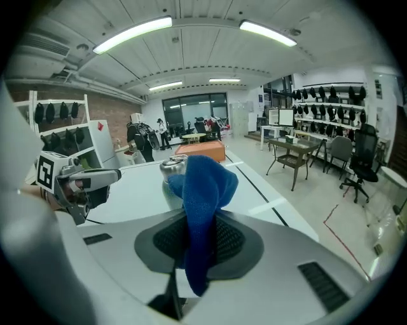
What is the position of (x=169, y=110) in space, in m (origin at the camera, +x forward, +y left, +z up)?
(4.269, 1.617, 2.495)

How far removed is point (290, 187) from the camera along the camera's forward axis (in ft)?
3.898

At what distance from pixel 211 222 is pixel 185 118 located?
4951 mm

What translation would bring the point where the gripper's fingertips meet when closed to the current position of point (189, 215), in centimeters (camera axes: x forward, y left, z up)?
(-2.3, 0.5, 0.2)

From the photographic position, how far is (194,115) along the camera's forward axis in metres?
4.445

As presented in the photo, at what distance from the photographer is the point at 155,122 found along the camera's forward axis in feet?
14.358

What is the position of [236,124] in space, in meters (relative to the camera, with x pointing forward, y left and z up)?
(4.503, -1.699, 1.880)

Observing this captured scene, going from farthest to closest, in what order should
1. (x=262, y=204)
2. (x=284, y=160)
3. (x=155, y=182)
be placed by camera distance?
1. (x=284, y=160)
2. (x=155, y=182)
3. (x=262, y=204)

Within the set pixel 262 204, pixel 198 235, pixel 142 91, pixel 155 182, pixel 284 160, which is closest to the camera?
pixel 198 235

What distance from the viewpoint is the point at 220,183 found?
9.8 centimetres

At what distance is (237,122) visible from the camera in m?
4.477

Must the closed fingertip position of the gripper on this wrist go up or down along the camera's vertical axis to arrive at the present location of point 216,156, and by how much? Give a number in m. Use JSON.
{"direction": "up", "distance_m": 0.077}

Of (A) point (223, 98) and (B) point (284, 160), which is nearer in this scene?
(B) point (284, 160)

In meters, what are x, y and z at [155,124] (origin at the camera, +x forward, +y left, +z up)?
(4.397, 2.365, 1.855)

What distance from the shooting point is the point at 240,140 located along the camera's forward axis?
406.4 cm

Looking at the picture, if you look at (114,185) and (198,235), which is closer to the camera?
(198,235)

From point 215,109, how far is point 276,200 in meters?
5.087

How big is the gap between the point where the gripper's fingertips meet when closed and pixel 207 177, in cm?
4.1

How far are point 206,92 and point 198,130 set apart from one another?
2.829 meters

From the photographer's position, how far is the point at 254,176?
31.5cm

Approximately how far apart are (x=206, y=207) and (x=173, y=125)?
16.461 feet

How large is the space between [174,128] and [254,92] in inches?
184.07

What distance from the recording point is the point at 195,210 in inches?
3.31

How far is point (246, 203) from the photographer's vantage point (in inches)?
8.66

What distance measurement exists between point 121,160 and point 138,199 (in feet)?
8.671

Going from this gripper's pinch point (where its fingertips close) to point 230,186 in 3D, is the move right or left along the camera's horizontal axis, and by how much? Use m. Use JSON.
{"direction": "right", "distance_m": 0.039}

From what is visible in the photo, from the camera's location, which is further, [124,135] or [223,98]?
[223,98]
